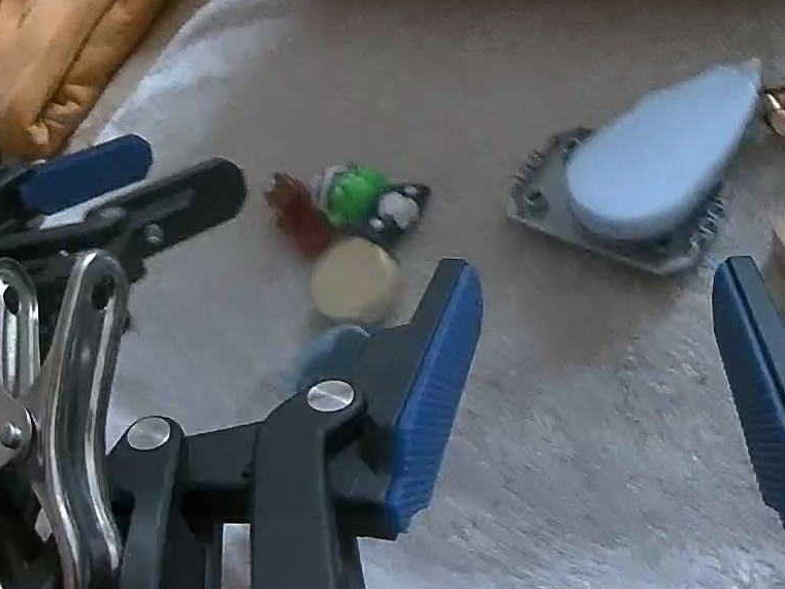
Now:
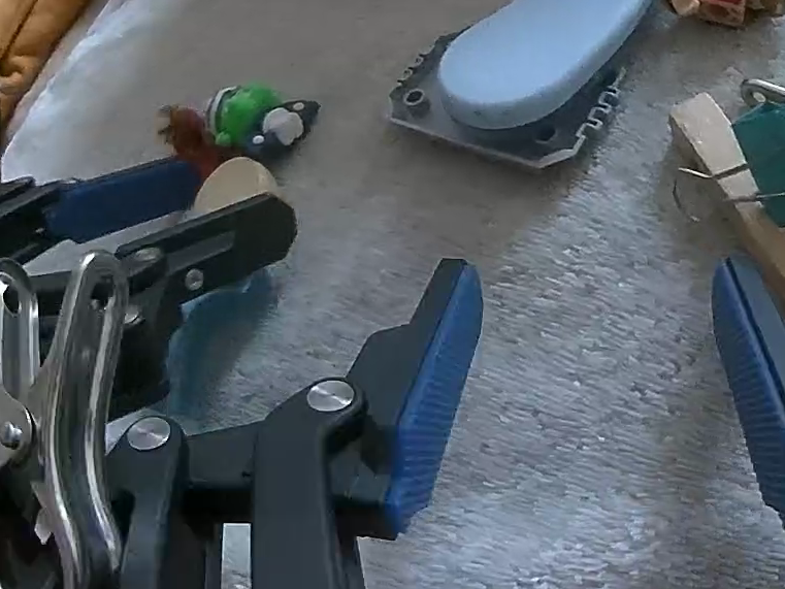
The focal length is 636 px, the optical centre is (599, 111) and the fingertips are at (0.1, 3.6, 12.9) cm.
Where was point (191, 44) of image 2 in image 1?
[275, 104]
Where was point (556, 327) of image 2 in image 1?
[674, 410]
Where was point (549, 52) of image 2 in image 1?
[669, 170]
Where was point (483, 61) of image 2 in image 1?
[609, 175]
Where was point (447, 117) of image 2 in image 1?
[571, 222]
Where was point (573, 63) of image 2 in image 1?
[690, 182]
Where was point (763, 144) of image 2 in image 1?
out of view
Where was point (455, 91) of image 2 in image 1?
[586, 204]
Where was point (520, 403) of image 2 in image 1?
[644, 474]
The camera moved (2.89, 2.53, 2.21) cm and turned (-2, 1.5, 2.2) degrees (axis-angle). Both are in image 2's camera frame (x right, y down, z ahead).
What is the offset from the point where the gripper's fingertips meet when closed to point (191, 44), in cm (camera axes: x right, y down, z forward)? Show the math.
Match in image 1: (275, 104)
Lens distortion: too large to triangulate
Estimated depth ≈ 26.1 cm
Right of the camera ≈ -19.8 cm
Down from the camera ≈ -3.2 cm
Offset = (right, down, depth) − fingertips = (-19.8, -3.2, 26.1) − (0.1, 3.6, 12.9) = (-19.9, -6.8, 13.2) cm
Would the fingertips close on that exact spot? no
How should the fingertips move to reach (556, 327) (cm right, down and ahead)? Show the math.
Match in image 1: (674, 410)
Lens distortion: too large to triangulate
Estimated depth ≈ 13.7 cm
Right of the camera ≈ -1.0 cm
Down from the camera ≈ 4.8 cm
Offset = (right, down, depth) − fingertips = (-1.0, 4.8, 13.7) − (0.1, 3.6, 12.9) = (-1.1, 1.2, 0.8) cm
Would the fingertips close on that exact spot? maybe
